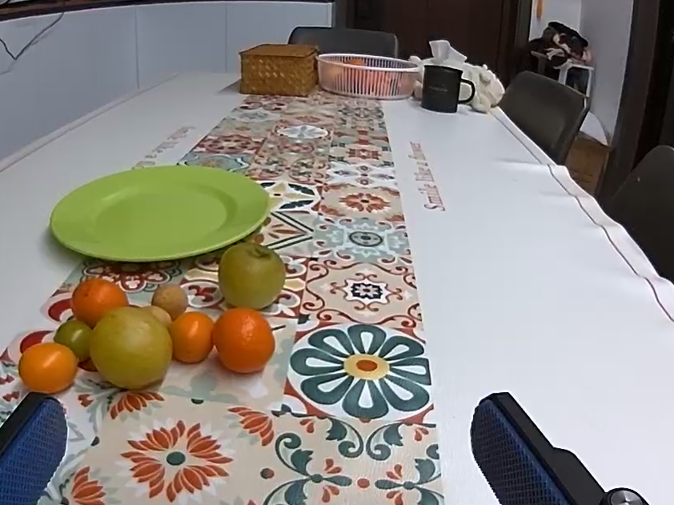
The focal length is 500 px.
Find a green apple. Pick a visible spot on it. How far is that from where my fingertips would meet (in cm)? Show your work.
Where the fingertips would meet: at (273, 385), depth ≈ 12.9 cm
Green apple: at (252, 274), depth ≈ 33.9 cm
Forward = object depth − fingertip depth = 33.9 − 12.9 = 21.0 cm
Right of the fingertips ≈ -1.3 cm
Down from the fingertips ≈ -1.9 cm
Distance = √(forward² + right² + down²) = √(21.0² + (-1.3)² + (-1.9)²) = 21.1 cm
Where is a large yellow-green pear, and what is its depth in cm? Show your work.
Position in the image: (130, 346)
Edge pixels: (130, 307), (130, 390)
Span in the image = 390 − 307 = 83 px
True span ≈ 4.8 cm
Distance = focal length × true span ÷ span in the image = 500 × 4.8 ÷ 83 = 28.9 cm
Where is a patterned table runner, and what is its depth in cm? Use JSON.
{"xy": [198, 466], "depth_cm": 23.9}
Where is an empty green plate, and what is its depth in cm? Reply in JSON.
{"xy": [160, 213], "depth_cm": 50.1}
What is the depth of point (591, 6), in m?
1.759
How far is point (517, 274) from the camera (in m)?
0.413
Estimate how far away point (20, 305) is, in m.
0.360
